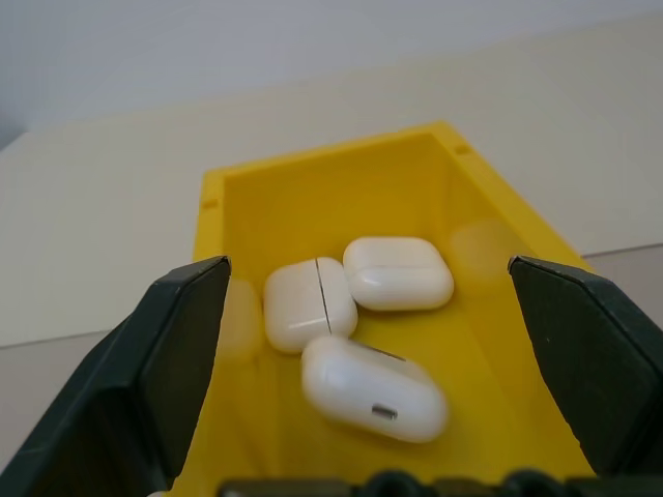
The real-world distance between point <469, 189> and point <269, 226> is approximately 9 cm.
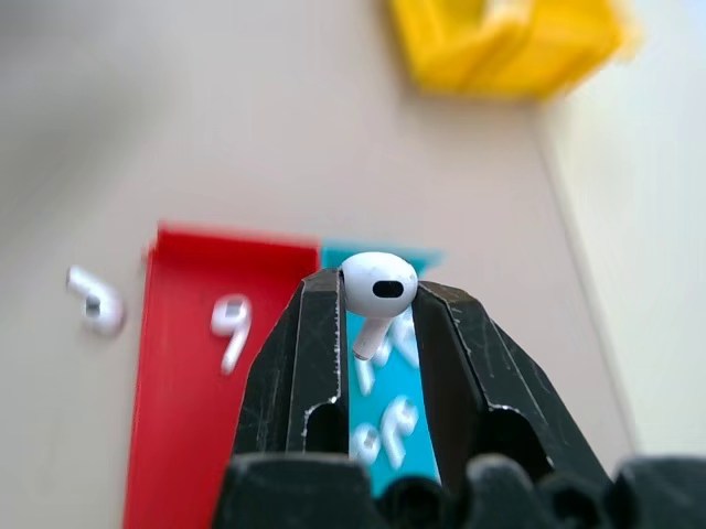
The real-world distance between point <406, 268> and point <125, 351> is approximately 15 cm.
